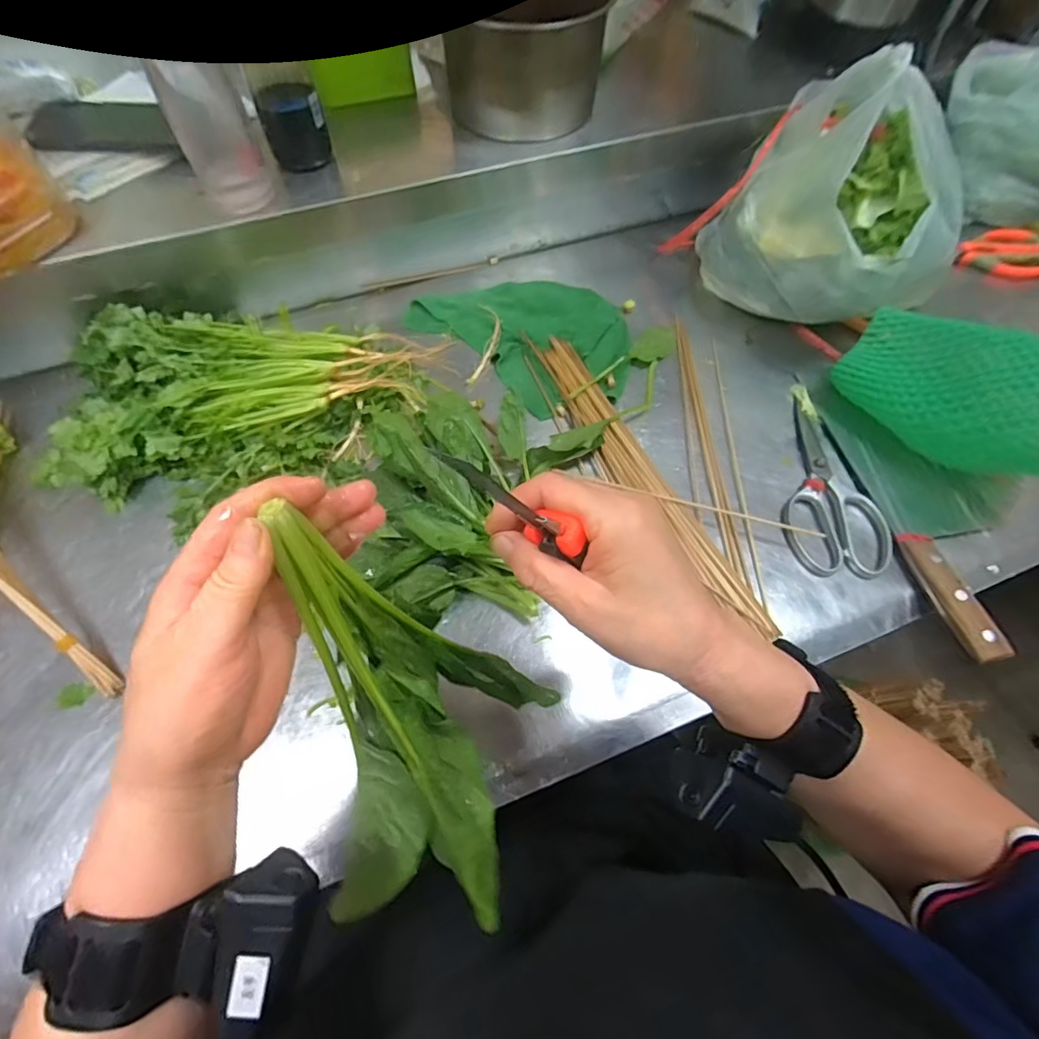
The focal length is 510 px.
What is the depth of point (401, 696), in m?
0.24
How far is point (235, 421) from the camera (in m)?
0.49
